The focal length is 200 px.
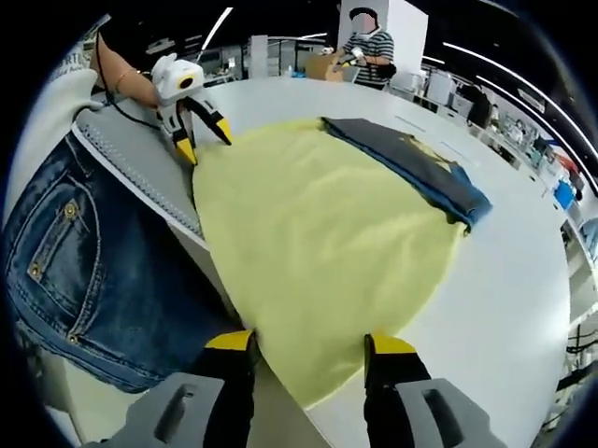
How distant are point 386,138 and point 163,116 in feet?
1.288

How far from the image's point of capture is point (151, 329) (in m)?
0.119

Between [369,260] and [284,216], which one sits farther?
[284,216]

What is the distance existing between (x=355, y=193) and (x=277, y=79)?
1.379 m

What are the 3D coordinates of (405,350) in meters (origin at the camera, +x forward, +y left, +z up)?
(0.080, -0.050, -0.055)

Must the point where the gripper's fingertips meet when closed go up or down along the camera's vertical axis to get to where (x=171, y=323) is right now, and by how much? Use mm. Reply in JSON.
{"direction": "down", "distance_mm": 23}

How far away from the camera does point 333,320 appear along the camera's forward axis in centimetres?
12.3

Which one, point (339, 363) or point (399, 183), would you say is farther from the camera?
point (399, 183)

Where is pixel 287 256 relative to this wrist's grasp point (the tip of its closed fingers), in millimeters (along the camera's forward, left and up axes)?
(25, 26, 44)

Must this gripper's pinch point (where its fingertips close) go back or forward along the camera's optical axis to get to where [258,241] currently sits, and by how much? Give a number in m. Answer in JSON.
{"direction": "forward", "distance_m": 0.034}

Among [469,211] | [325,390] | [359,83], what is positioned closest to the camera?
[325,390]

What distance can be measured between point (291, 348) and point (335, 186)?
0.165 meters

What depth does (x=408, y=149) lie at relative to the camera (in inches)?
11.54

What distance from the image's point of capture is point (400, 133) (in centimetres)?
35.8

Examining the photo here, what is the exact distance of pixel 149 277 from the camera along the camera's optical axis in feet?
0.425

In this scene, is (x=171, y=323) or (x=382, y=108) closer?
(x=171, y=323)

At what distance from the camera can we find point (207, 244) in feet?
0.524

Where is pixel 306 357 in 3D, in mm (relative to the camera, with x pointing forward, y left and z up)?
(108, 0, -71)

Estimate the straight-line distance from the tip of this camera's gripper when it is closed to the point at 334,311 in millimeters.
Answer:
12

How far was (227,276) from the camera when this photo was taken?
14.2 cm

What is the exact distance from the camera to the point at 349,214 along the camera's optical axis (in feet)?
0.595

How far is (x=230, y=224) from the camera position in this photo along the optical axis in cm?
17.3

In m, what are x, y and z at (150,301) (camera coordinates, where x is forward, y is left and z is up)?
(0.125, 0.133, -0.051)

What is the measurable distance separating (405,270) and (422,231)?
0.052 m

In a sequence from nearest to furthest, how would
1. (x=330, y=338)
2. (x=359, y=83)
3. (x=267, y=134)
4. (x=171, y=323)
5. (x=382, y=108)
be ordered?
(x=330, y=338)
(x=171, y=323)
(x=267, y=134)
(x=382, y=108)
(x=359, y=83)

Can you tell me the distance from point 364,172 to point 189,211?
7.95 inches

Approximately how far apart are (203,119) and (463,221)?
0.416m
